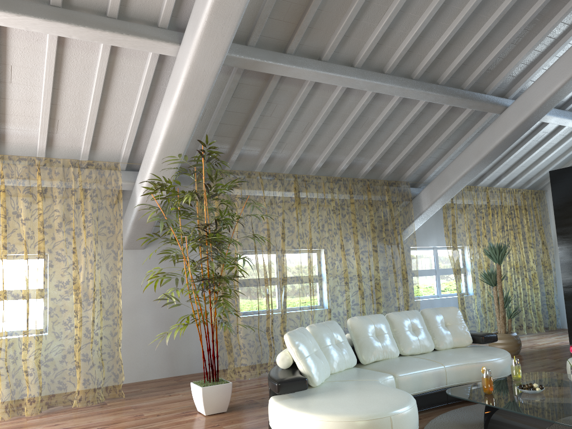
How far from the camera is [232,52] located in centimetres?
457

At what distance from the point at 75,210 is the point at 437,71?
8251 millimetres

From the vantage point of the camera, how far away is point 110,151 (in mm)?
5556

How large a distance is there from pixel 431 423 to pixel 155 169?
11.4ft

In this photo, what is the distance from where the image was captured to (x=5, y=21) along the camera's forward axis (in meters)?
3.72

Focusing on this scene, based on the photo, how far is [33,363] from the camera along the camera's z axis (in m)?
10.7

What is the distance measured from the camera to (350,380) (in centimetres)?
384

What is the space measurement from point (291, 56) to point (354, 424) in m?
3.51

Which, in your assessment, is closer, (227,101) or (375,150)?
(227,101)

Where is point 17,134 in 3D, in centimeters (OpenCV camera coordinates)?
(-271, -80, 501)

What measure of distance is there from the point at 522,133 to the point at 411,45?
2229 mm

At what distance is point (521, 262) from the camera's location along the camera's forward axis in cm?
1514

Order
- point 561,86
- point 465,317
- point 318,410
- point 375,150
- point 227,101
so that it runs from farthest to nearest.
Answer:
point 465,317 > point 375,150 > point 561,86 > point 227,101 > point 318,410

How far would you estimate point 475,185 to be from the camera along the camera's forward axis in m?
8.64

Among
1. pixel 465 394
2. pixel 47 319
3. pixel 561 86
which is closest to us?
pixel 465 394

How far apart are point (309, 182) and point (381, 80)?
254 inches

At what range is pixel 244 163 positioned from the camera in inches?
252

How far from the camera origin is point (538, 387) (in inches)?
136

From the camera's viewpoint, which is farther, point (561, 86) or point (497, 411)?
point (561, 86)

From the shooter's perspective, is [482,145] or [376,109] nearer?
[376,109]

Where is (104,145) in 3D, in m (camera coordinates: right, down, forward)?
(-2.00, -0.76, 5.46)

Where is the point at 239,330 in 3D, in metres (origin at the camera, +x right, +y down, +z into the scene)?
(-1.02, 2.53, 10.83)

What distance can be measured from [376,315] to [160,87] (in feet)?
10.2
